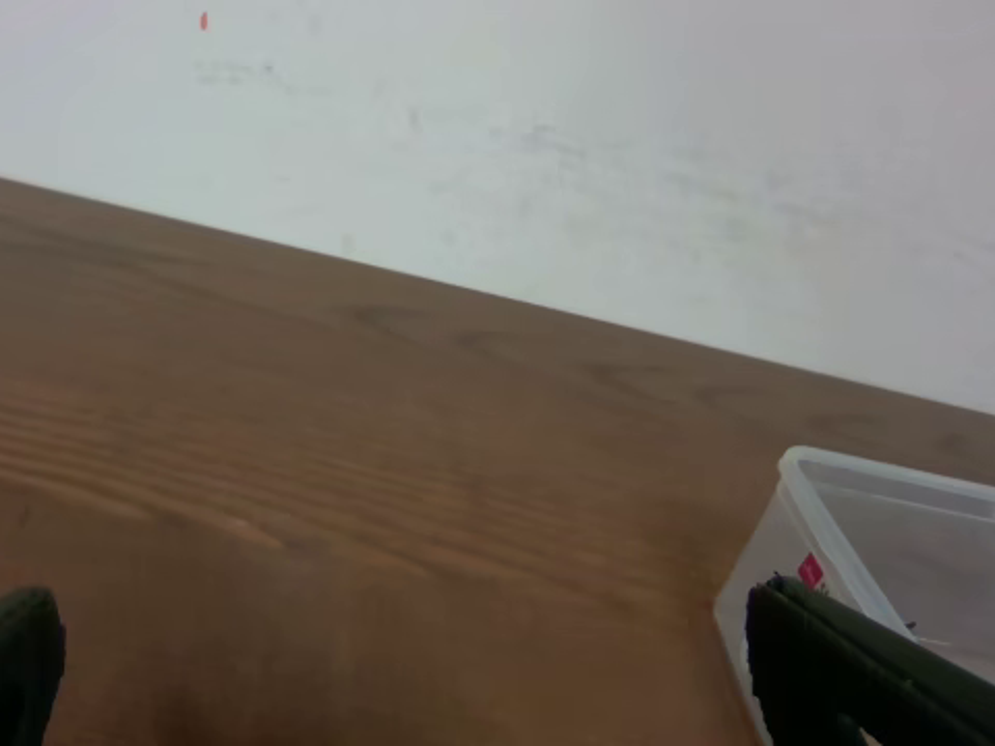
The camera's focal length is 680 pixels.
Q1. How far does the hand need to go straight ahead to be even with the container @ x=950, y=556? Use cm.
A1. around 20 centimeters

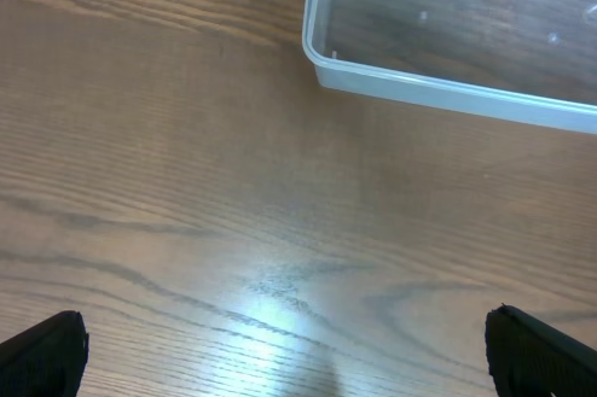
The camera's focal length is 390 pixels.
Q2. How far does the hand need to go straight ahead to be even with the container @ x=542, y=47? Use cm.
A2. around 31 centimeters

